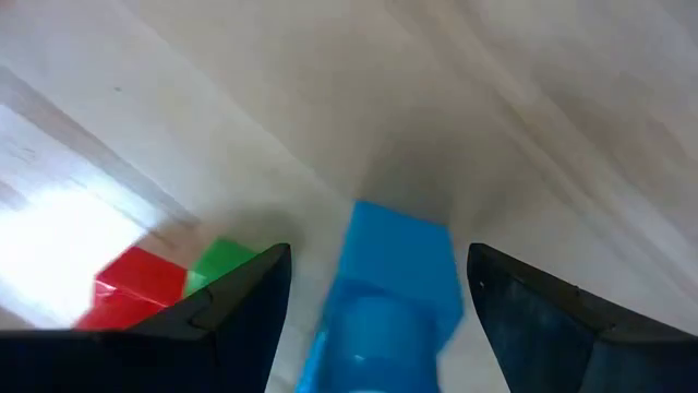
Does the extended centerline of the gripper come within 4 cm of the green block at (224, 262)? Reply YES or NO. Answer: NO
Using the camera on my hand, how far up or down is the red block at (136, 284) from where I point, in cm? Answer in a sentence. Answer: Viewed through the wrist-mounted camera, the red block at (136, 284) is displaced vertically from the gripper's boresight by 1.5 cm down.
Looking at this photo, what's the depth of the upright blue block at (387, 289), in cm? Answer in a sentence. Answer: The estimated depth of the upright blue block at (387, 289) from the camera is 8.4 cm.
